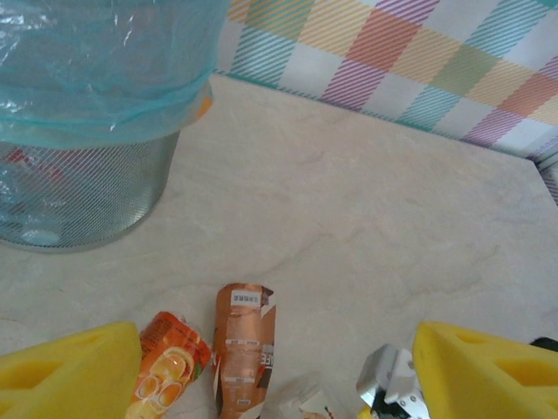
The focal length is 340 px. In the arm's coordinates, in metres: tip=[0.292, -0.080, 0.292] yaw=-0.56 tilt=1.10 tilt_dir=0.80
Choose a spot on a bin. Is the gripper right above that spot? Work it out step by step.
Bin: at (78, 183)
Going straight down, the gripper lands at: (170, 408)
Offset right in the picture ~ -0.097 m
Offset up in the picture ~ 0.132 m
Picture right, in the arm's axes = (cos(yaw), sin(yaw)) = (cos(-0.56), sin(-0.56)) = (0.847, -0.531)
Picture up, in the arm's axes = (-sin(yaw), cos(yaw)) = (0.531, 0.847)
Move = offset right * picture right + offset up * picture up = -0.097 * (0.847, -0.531) + 0.132 * (0.531, 0.847) = (-0.012, 0.163) m
Target = tip + move = (0.292, -0.080) + (-0.012, 0.163) = (0.280, 0.083) m
Length of the move = sqrt((-0.012)**2 + 0.163**2) = 0.163 m
Lined up (within 0.02 m)? 0.163 >= 0.02, so no
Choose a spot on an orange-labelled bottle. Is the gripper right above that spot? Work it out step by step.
Orange-labelled bottle: at (170, 362)
Going straight down, the gripper lands at: (170, 408)
Offset right in the picture ~ -0.007 m
Offset up in the picture ~ 0.031 m
Picture right, in the arm's axes = (cos(yaw), sin(yaw)) = (cos(-0.56), sin(-0.56)) = (0.847, -0.531)
Picture up, in the arm's axes = (-sin(yaw), cos(yaw)) = (0.531, 0.847)
Move = offset right * picture right + offset up * picture up = -0.007 * (0.847, -0.531) + 0.031 * (0.531, 0.847) = (0.011, 0.030) m
Target = tip + move = (0.292, -0.080) + (0.011, 0.030) = (0.303, -0.050) m
Length of the move = sqrt(0.011**2 + 0.030**2) = 0.032 m
Lined up (within 0.02 m)? 0.032 >= 0.02, so no
